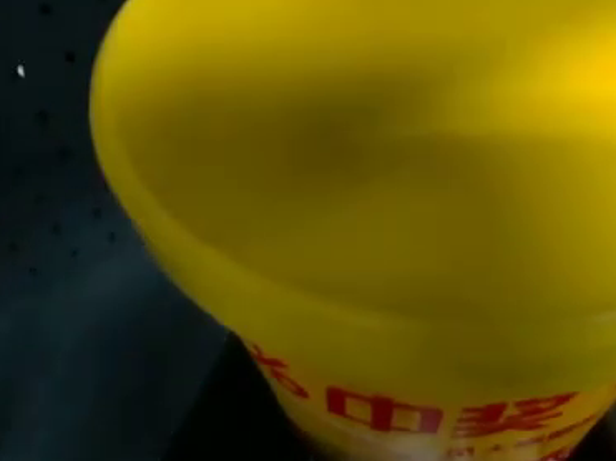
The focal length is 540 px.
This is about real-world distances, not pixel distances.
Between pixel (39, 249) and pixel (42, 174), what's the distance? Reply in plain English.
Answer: Pixel (39, 249) and pixel (42, 174) are 0.052 m apart.
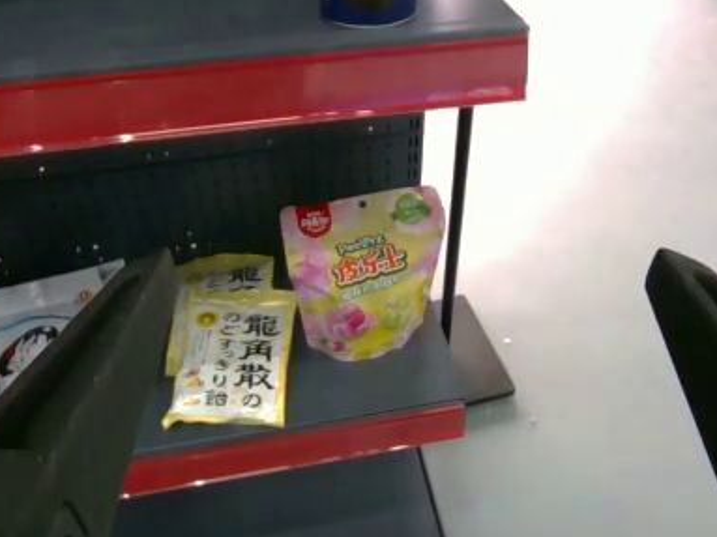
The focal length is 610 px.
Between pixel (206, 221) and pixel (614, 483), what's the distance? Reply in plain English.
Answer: Pixel (206, 221) and pixel (614, 483) are 0.979 m apart.
